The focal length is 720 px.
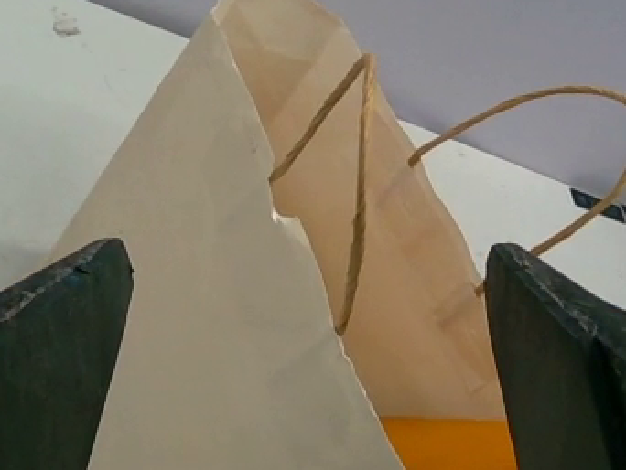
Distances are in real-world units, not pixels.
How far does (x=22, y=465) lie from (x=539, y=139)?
3.067 feet

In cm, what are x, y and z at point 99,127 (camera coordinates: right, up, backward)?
(-19.6, 10.0, -66.2)

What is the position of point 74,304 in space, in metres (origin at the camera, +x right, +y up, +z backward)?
(-0.041, -0.012, -0.124)

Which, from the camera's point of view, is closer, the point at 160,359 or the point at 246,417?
the point at 246,417

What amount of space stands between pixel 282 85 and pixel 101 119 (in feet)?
1.039

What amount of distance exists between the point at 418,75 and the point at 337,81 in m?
0.488

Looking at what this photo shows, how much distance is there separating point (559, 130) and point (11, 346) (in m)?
0.935

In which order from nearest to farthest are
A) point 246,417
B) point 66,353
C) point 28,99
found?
1. point 66,353
2. point 246,417
3. point 28,99

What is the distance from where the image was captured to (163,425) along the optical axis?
0.371 metres

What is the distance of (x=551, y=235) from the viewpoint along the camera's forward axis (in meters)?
0.942

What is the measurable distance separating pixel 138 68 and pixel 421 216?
463mm

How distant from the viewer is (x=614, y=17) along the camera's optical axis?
79.0cm

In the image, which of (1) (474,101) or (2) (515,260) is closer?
(2) (515,260)

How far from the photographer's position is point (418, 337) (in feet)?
1.188

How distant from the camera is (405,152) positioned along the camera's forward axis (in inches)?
14.36

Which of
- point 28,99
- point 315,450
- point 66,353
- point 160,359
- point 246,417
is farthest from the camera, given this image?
point 28,99

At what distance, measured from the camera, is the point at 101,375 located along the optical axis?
0.139 metres

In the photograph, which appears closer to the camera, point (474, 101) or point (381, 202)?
point (381, 202)

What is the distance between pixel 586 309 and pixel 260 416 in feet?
0.730

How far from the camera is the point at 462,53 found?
0.831m

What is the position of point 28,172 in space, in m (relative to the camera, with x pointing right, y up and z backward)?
(-0.236, 0.052, -0.599)

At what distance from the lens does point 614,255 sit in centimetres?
99.4

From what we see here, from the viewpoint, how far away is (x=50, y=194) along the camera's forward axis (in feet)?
1.966
